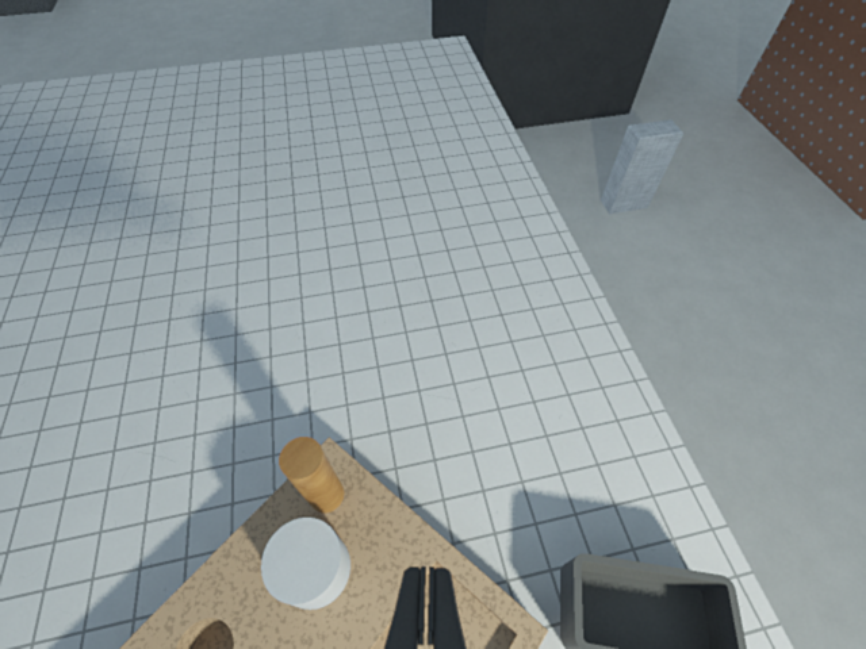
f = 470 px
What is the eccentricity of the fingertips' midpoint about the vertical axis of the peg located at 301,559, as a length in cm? 6 centimeters
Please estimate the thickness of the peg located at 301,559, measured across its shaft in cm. 4 centimeters
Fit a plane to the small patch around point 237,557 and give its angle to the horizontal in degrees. 0 degrees
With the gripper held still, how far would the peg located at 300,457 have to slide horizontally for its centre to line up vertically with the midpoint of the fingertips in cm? 8 centimeters
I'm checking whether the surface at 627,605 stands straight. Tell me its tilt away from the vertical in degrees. 90 degrees
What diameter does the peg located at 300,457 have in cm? 2 centimeters
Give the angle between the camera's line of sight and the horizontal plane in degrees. 55 degrees
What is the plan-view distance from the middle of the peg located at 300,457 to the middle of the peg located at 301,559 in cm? 4 centimeters
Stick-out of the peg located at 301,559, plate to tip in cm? 3 centimeters
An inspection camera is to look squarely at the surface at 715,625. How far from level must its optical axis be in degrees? 0 degrees
